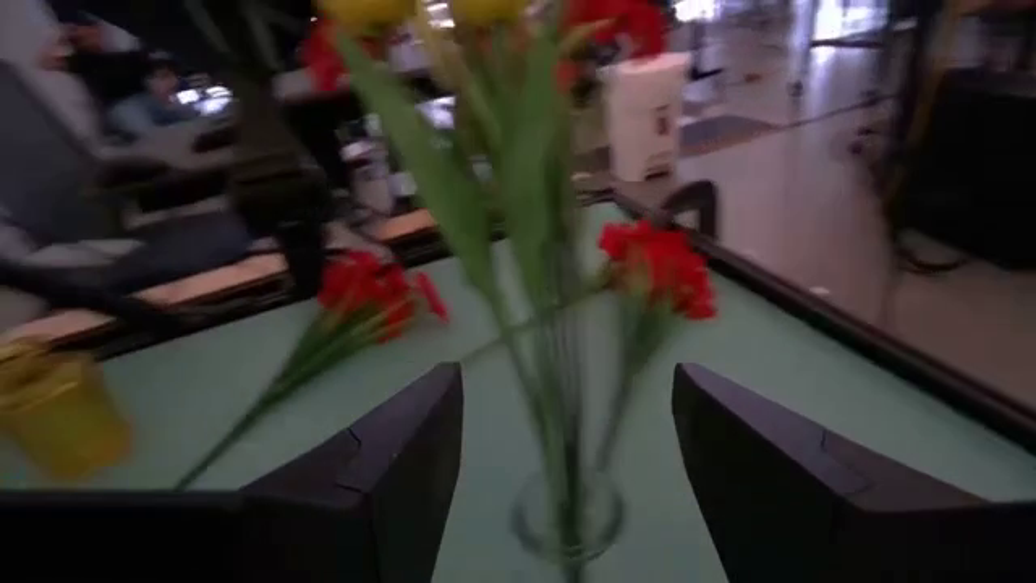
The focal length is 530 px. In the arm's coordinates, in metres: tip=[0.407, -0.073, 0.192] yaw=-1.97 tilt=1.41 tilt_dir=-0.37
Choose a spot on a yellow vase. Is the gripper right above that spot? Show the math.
Yellow vase: at (62, 421)
Going straight down, the gripper lands: below the picture
Gap right in the picture ≈ -0.362 m
Gap up in the picture ≈ 0.186 m
Picture right, in the arm's axes = (cos(yaw), sin(yaw)) = (cos(-1.97), sin(-1.97)) = (-0.389, -0.921)
Picture up, in the arm's axes = (-sin(yaw), cos(yaw)) = (0.921, -0.389)
Move = gap right × picture right + gap up × picture up = -0.362 × (-0.389, -0.921) + 0.186 × (0.921, -0.389) = (0.312, 0.261) m
Goal = tip + move = (0.407, -0.073) + (0.312, 0.261) = (0.719, 0.188) m
Distance to move = √(0.312² + 0.261²) = 0.407 m
Lined up (within 0.02 m)? 0.407 ≥ 0.02, so no
